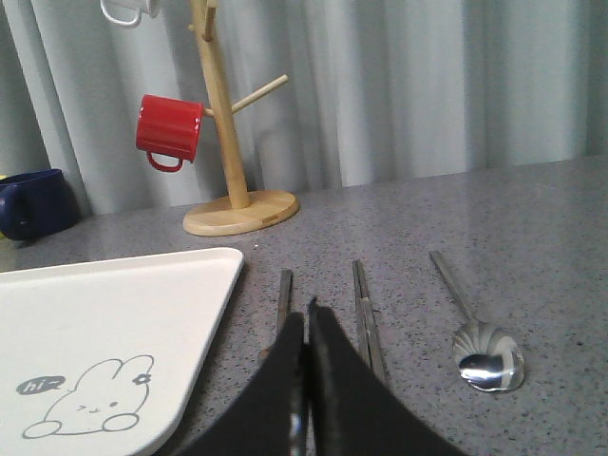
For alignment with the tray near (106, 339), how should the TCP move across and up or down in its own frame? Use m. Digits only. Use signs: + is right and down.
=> -0.151, 0.140
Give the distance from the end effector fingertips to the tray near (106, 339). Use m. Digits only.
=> 0.288
